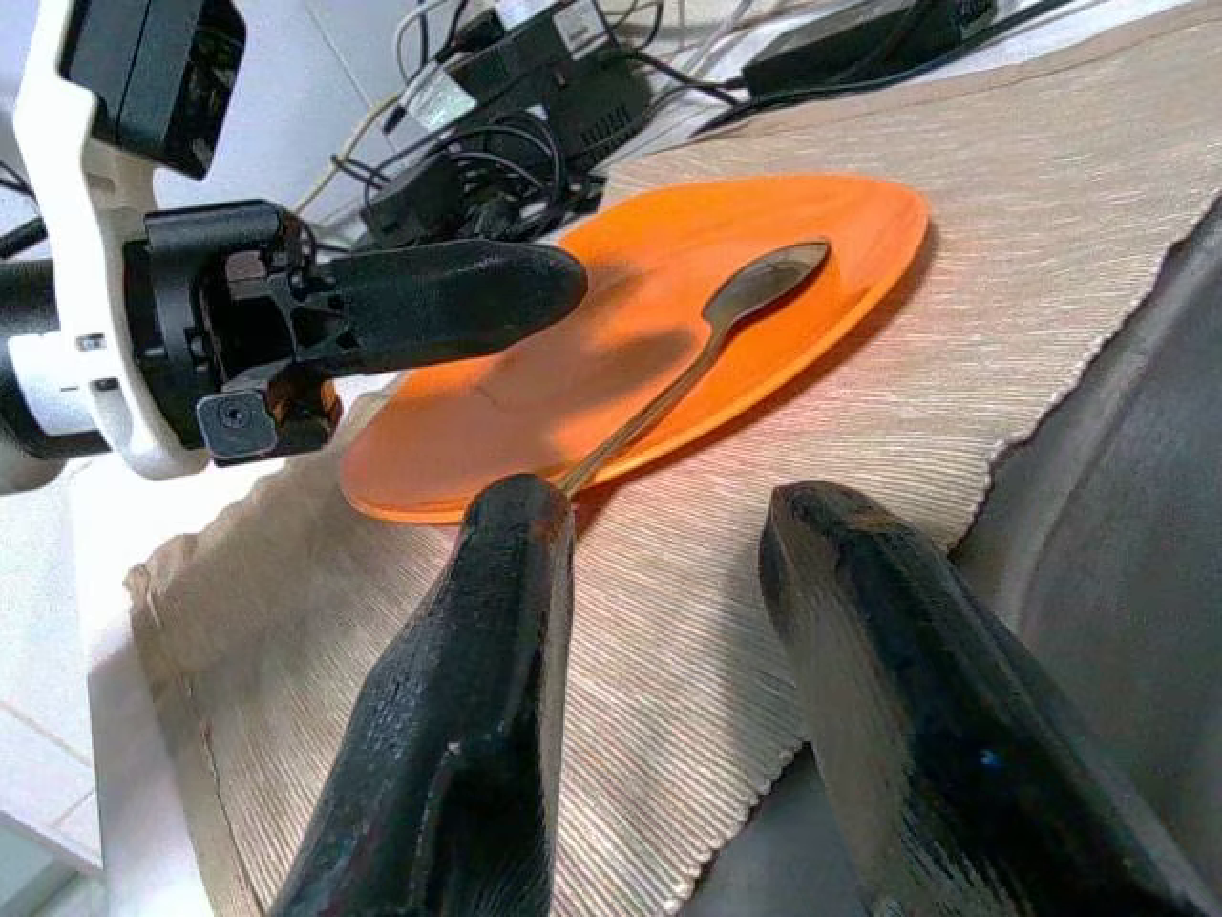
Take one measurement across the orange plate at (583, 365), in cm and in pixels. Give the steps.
True span ≈ 23.4 cm
Edges: (354, 503), (887, 183)
Span in the image = √((887 - 354)² + (503 - 183)²) = 622 px
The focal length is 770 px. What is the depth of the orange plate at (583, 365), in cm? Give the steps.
Distance from the camera = focal length · true span / span in the image = 770 · 23.4 / 622 = 29.0 cm
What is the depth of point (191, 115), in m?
0.187
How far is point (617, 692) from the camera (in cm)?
17.1
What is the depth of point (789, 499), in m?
0.099
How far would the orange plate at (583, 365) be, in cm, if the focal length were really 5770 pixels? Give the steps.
Distance from the camera = focal length · true span / span in the image = 5770 · 23.4 / 622 = 217.1 cm
